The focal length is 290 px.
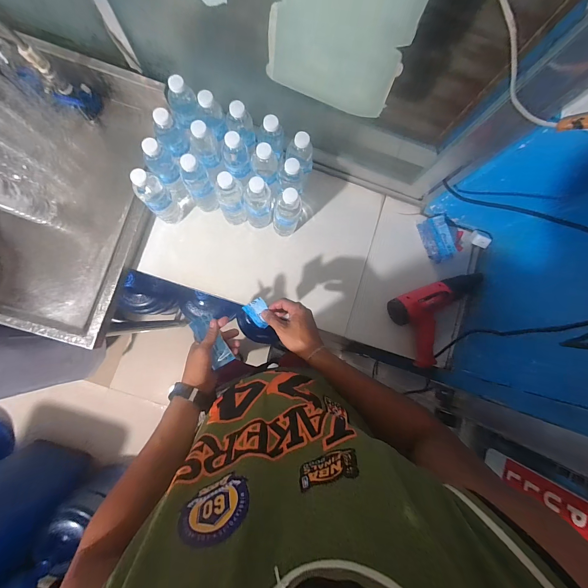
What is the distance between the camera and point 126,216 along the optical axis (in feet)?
2.42

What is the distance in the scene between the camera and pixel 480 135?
56.2 centimetres

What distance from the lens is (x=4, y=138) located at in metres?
0.65

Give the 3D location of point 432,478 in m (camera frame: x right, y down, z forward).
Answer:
(0.133, 0.178, 0.280)

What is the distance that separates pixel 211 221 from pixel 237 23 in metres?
0.42

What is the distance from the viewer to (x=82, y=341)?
69.9 cm

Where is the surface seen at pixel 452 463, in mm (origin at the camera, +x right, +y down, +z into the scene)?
(192, 205, 353)

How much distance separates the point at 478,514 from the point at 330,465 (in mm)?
129

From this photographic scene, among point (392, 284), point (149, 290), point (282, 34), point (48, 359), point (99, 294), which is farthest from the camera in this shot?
point (149, 290)

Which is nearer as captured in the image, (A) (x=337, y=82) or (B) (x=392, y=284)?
(A) (x=337, y=82)

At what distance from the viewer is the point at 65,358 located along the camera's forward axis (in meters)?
1.07

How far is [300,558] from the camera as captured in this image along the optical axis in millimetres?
225

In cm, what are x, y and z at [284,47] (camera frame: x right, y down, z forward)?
(-1.6, -42.4, 50.1)

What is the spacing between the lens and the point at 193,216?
2.588 ft

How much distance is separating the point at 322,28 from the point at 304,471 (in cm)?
61.6

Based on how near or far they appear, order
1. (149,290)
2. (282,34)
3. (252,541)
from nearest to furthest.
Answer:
(252,541), (282,34), (149,290)

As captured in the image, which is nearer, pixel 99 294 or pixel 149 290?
pixel 99 294

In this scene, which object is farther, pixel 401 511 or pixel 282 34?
pixel 282 34

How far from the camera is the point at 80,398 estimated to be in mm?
1544

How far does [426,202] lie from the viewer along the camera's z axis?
829mm

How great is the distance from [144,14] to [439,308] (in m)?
0.91

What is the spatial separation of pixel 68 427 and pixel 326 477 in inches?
72.67

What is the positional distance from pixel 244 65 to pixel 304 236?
1.337 ft
